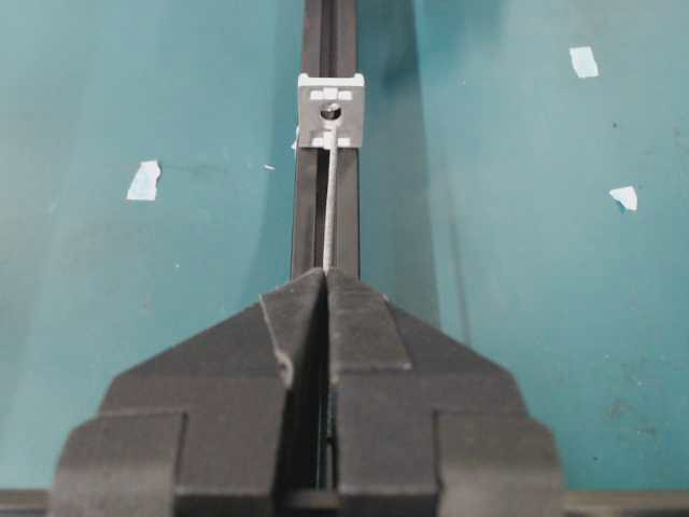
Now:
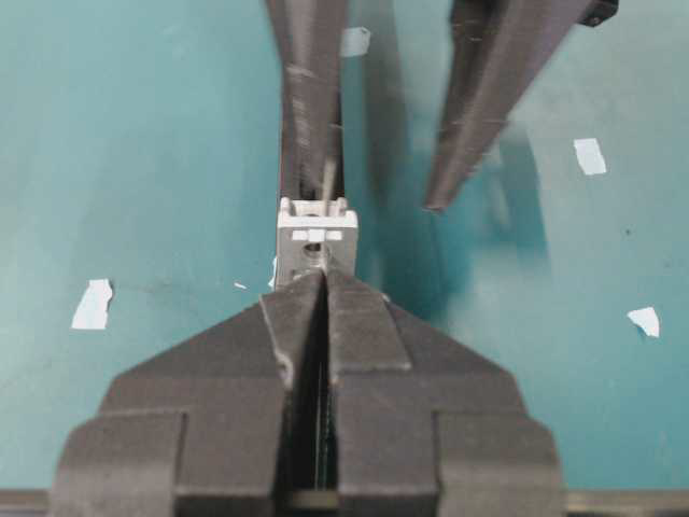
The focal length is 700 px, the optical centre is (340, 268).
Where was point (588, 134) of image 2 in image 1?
[583, 42]
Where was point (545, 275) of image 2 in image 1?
[537, 160]
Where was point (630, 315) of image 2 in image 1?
[611, 192]
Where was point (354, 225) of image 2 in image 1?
[362, 85]
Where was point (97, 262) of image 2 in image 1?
[147, 147]
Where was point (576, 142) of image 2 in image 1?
[572, 50]
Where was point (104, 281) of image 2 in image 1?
[154, 162]
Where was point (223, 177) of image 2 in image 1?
[254, 79]
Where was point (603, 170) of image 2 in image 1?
[595, 74]
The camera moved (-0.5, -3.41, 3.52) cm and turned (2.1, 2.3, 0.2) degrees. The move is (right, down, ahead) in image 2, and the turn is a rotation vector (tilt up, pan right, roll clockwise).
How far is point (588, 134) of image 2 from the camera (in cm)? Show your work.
In image 1: (583, 42)
Lens distortion: small
With the camera's turn undone = (583, 42) rotated by (-2.1, -2.3, -0.2) degrees = (549, 72)
Shift in y = 72 - 134 = -62 px
Pixels from centre = 72 - 268 = -196 px
Depth = (focal length * move down - pixels from centre * move ahead) / shift = (700 * (-3.41) - (-196) * 3.52) / (-62) = (-2387 - (-689.92)) / (-62) = -1697.08 / (-62) = 27.4 cm
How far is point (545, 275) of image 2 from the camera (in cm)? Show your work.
In image 1: (537, 160)
Lens distortion: small
With the camera's turn undone = (537, 160) rotated by (-2.1, -2.3, -0.2) degrees = (506, 186)
Shift in y = 186 - 275 = -89 px
Pixels from centre = 186 - 268 = -82 px
Depth = (focal length * move down - pixels from centre * move ahead) / shift = (700 * (-3.41) - (-82) * 3.52) / (-89) = (-2387 - (-288.64)) / (-89) = -2098.36 / (-89) = 23.6 cm
